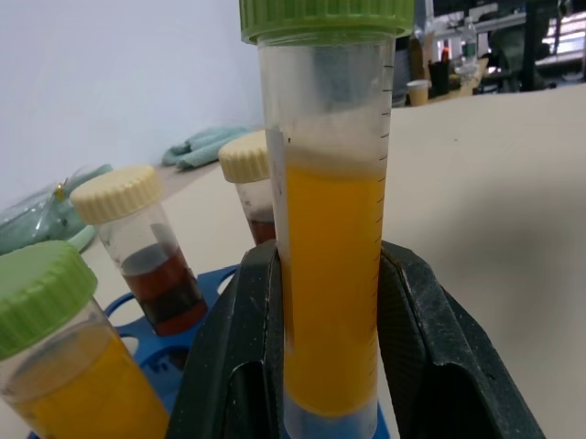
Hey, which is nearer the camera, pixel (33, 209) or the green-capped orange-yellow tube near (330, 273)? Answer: green-capped orange-yellow tube near (330, 273)
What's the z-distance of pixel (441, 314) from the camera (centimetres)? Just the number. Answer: 6.4
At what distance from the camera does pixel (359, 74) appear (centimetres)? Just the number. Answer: 6.5
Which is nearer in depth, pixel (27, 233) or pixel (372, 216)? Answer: pixel (372, 216)
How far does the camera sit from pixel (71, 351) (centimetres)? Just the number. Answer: 9.4
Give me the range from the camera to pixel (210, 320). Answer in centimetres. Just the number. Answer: 6.6
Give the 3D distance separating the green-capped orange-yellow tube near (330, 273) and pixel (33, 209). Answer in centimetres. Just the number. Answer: 43.6
